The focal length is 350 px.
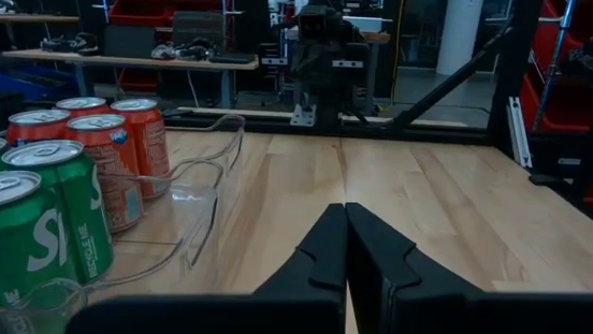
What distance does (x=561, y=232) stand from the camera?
1.402 ft

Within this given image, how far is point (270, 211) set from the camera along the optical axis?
1.507ft

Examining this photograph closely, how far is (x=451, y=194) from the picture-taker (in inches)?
20.36

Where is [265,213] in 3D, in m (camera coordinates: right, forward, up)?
(-0.039, 0.456, -0.060)

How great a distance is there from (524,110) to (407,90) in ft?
9.48

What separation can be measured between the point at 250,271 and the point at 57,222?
17.3 cm

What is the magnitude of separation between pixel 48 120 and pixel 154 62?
241.5cm

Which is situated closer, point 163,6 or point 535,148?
point 535,148

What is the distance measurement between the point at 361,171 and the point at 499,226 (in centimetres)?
22.4

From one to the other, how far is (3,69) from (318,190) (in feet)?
11.98

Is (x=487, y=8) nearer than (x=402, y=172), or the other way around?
(x=402, y=172)

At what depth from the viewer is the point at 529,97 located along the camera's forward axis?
1.70 m

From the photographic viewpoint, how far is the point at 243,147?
67.4 cm

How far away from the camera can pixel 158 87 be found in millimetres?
3123

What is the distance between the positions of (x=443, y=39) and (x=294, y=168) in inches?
173.94

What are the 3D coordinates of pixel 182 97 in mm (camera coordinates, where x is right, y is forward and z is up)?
(-1003, 3078, 615)

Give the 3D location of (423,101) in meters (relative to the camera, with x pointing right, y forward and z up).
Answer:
(0.269, 0.722, 0.138)

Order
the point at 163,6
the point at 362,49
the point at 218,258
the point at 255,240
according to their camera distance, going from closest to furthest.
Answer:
the point at 218,258
the point at 255,240
the point at 362,49
the point at 163,6

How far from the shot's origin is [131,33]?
2.70 meters

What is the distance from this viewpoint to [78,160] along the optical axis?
29.3 cm

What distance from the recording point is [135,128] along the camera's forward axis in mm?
414

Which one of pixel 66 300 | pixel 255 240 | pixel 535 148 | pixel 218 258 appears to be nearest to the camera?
pixel 66 300

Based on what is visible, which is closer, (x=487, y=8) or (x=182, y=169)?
(x=182, y=169)
